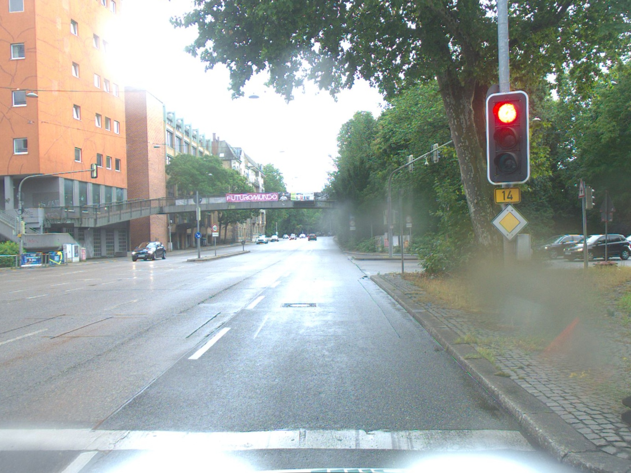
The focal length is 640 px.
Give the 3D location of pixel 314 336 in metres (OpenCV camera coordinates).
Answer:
(-0.01, 1.49, 10.00)

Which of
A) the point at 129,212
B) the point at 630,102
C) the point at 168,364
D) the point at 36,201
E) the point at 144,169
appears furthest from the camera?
the point at 144,169

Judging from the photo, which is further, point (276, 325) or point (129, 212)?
point (129, 212)

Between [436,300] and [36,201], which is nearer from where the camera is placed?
[436,300]

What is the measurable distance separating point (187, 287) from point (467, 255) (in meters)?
9.09

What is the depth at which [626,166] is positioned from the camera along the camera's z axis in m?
54.6

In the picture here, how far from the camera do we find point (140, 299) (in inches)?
659

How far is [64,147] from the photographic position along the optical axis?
195 ft

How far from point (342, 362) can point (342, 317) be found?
14.2ft

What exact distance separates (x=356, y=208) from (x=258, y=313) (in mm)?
50356

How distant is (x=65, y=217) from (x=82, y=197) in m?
4.05

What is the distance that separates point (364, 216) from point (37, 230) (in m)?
29.7

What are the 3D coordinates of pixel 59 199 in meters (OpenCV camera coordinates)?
(-23.40, -3.26, 58.72)

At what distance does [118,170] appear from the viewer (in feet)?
232

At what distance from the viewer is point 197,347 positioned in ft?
29.6

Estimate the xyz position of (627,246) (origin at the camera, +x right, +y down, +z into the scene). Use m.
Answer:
(17.84, 0.56, 36.06)

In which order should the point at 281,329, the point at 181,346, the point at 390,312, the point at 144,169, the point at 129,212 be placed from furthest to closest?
the point at 144,169 → the point at 129,212 → the point at 390,312 → the point at 281,329 → the point at 181,346

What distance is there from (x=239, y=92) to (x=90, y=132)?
5033cm

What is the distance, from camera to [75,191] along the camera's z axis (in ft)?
202

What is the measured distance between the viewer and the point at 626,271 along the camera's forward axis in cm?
2131

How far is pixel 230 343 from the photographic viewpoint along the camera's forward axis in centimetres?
931

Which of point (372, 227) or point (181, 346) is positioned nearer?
point (181, 346)

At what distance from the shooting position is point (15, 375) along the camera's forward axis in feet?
23.6
